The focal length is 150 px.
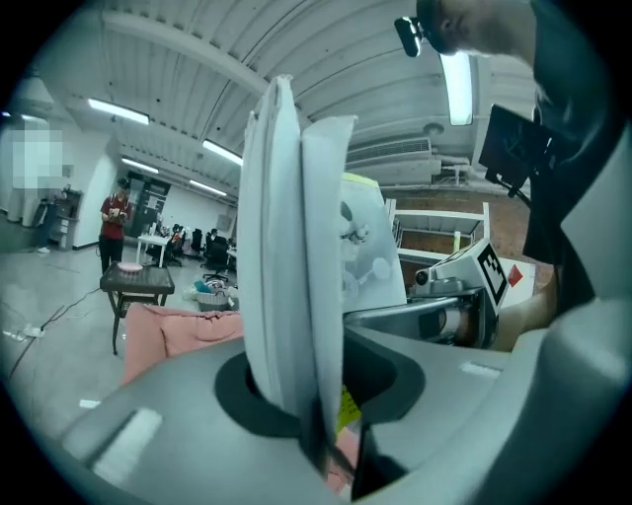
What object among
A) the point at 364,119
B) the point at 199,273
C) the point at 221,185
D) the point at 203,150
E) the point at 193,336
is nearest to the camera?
the point at 193,336

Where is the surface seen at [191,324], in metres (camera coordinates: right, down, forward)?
(-0.445, 0.258, 0.409)

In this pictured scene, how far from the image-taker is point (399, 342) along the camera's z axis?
6.7 centimetres

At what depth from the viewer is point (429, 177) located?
1.571 m

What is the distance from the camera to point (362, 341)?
0.242ft

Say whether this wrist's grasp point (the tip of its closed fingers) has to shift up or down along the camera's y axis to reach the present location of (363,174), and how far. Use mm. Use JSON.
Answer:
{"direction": "up", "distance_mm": 1218}

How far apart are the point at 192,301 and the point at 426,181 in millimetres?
3678

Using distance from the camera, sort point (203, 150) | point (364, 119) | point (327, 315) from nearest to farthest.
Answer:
point (327, 315)
point (364, 119)
point (203, 150)

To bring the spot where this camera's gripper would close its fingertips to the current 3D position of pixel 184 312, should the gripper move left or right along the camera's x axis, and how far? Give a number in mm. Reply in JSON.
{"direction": "left", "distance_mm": 502}

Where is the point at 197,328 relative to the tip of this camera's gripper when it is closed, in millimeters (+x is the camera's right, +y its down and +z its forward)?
(-431, 224, 308)

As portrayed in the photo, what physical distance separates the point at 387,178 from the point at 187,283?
4.255 m

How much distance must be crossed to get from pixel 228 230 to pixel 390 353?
570.9cm

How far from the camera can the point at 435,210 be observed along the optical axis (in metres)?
1.691

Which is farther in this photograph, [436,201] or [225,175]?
[225,175]

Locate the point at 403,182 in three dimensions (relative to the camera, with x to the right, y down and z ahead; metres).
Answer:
(1.301, -1.029, 1.920)

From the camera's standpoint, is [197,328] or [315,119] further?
[315,119]

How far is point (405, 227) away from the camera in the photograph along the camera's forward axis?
6.163 feet

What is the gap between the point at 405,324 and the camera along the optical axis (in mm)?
93

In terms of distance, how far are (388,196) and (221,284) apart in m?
2.904

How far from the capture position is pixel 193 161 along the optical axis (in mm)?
2814

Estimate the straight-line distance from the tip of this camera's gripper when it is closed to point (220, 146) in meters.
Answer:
2.854

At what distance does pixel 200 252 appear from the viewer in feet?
14.429

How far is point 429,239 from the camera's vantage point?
1694 mm

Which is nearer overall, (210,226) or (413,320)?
(413,320)

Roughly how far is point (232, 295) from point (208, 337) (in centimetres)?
195.5

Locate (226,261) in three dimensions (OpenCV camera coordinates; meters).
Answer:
(-2.444, 0.275, 3.731)
